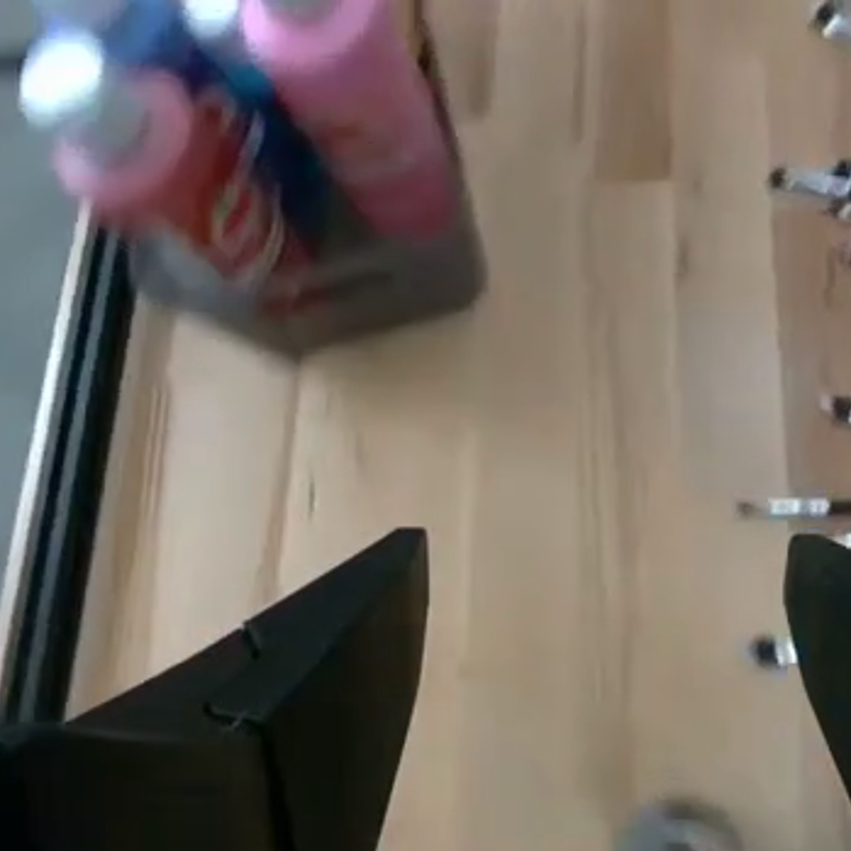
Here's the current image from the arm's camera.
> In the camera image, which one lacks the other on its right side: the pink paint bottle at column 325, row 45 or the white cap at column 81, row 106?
the pink paint bottle
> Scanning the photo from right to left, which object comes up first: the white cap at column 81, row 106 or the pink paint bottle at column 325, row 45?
the pink paint bottle
